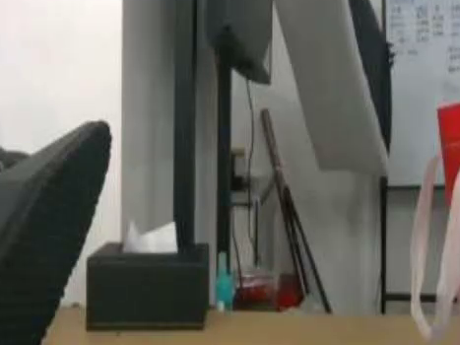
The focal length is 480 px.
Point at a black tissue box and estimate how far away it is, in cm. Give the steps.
Location: (138, 291)
Opposite edges: (87, 286), (209, 286)
Apparent size = 209 - 87 = 122 px
Actual size ≈ 20.6 cm
Depth = focal length × actual size / apparent size = 480 × 20.6 / 122 = 81.0 cm
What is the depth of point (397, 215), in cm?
310.6
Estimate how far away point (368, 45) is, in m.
1.87
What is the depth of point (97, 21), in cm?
92.8
